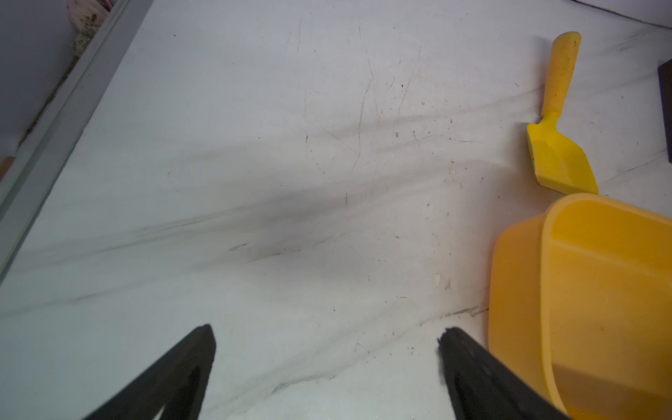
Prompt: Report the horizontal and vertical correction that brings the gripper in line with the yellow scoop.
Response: Right: 24.8 cm, then up: 0.6 cm.

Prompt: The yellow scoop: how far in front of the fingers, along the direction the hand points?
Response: Approximately 17.6 cm.

